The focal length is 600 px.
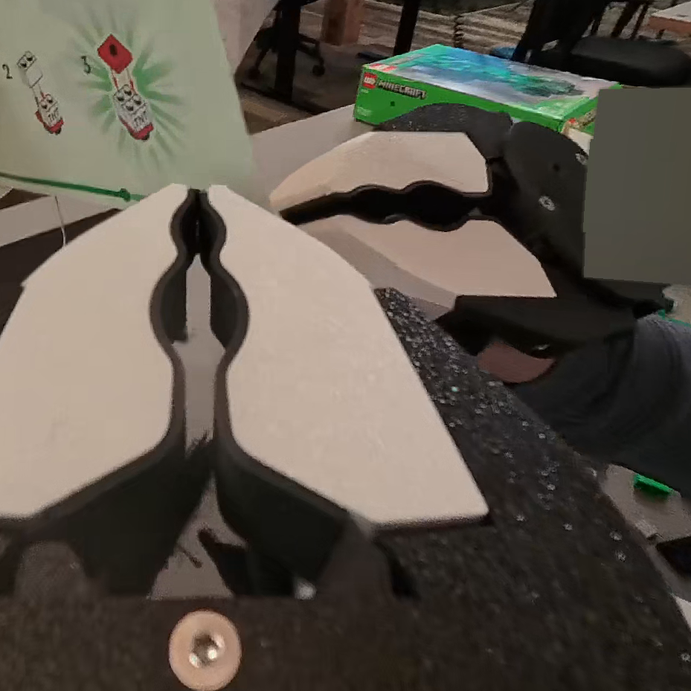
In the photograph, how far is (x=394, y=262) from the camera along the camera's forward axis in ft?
0.546

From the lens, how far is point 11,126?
165 millimetres

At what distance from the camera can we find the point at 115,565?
7.5 centimetres

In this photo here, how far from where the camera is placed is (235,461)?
7.3cm

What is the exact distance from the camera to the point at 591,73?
7.452ft

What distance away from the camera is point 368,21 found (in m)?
4.473

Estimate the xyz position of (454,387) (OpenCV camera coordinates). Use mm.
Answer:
(13, 4, 87)

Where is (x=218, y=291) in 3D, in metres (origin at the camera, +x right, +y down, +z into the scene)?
(-0.022, -0.009, 0.099)

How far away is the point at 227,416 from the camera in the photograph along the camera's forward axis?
0.249ft

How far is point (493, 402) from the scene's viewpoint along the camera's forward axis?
8.7 cm

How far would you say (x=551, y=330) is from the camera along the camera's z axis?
0.190 m

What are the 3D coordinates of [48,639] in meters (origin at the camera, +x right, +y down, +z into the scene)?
(-0.025, 0.024, 0.051)
